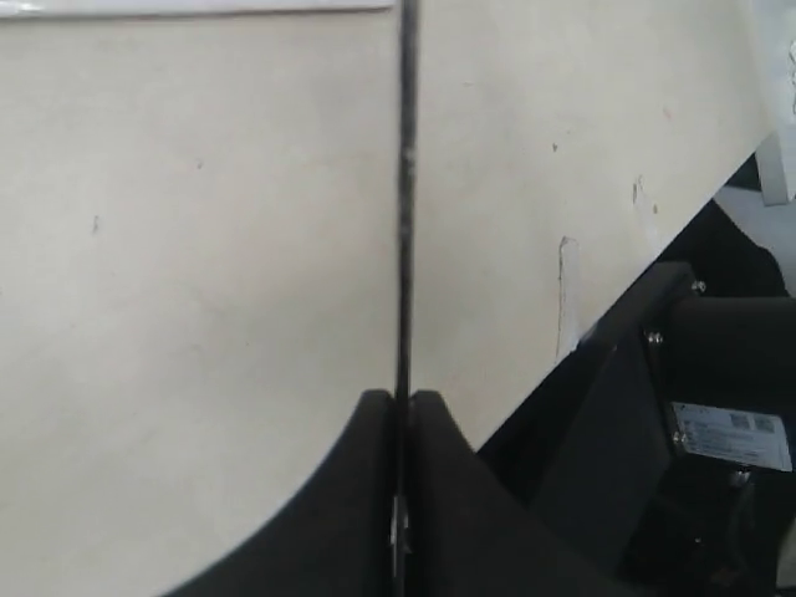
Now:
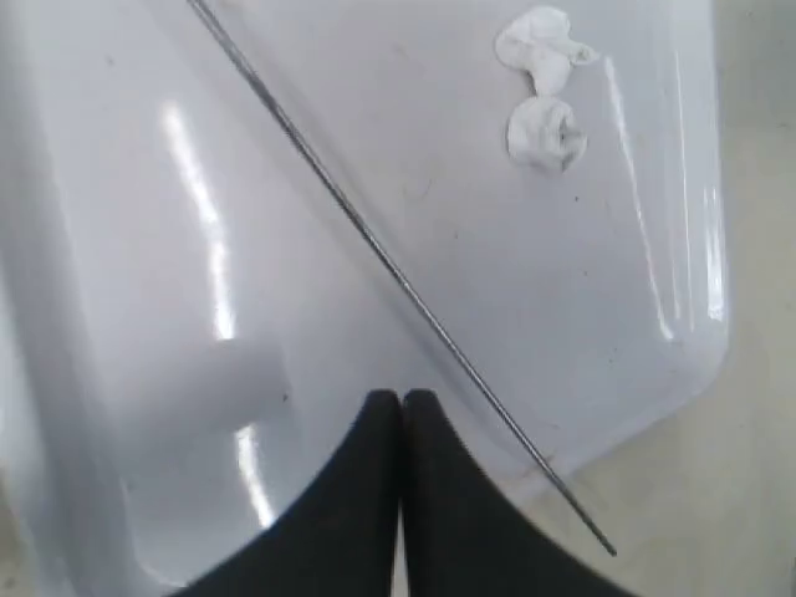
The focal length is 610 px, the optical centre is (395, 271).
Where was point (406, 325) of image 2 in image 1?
out of view
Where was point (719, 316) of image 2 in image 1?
out of view
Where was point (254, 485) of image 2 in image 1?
out of view
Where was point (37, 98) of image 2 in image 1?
out of view
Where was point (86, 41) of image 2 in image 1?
out of view
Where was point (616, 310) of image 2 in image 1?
out of view
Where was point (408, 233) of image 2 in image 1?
out of view
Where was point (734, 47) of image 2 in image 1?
out of view
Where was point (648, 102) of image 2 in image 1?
out of view
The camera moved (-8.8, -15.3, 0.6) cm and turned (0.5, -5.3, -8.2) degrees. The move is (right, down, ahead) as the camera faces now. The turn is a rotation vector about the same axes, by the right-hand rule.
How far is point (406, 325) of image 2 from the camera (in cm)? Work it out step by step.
Match in image 1: out of view, so can't triangulate
Depth by eye ≈ 17.2 cm
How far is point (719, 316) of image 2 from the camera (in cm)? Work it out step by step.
Match in image 1: out of view, so can't triangulate
Depth by eye ≈ 27.4 cm
